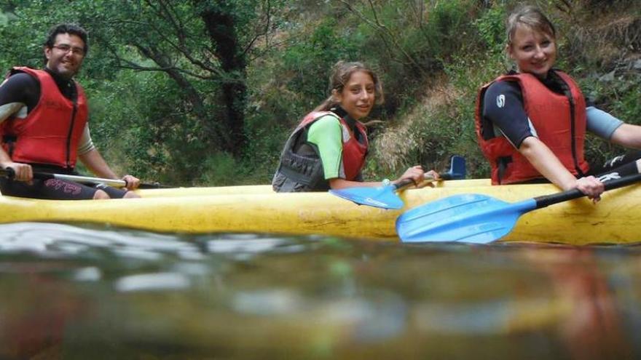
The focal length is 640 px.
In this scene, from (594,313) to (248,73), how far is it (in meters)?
8.47

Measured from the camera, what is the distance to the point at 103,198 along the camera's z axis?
113 inches

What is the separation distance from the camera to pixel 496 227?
210 centimetres

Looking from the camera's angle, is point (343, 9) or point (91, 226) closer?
point (91, 226)

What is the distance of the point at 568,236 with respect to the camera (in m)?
2.22

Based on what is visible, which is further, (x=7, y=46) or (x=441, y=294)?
(x=7, y=46)

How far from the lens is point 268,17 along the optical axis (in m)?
8.55

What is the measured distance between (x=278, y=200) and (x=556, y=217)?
1045 millimetres

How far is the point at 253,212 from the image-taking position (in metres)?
2.52

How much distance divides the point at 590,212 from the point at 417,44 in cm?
548

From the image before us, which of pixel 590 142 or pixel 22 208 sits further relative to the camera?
pixel 590 142

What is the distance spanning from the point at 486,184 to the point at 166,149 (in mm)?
6931

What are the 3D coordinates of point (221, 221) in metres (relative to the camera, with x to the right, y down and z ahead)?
(-0.40, 0.17, 2.54)

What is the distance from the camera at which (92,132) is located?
898cm

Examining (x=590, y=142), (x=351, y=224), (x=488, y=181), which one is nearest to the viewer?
(x=351, y=224)

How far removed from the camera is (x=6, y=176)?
9.20 feet

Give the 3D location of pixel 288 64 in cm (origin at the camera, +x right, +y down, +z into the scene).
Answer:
(-41, -149, 817)

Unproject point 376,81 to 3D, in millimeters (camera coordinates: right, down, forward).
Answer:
(265, -465, 2986)

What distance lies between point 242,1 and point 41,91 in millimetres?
5366

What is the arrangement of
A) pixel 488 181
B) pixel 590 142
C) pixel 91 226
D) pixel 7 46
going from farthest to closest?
pixel 7 46
pixel 590 142
pixel 488 181
pixel 91 226

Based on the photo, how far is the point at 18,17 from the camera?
768 cm

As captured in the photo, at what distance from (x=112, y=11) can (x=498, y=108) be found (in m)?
6.26

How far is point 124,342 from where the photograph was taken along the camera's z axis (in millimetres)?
483
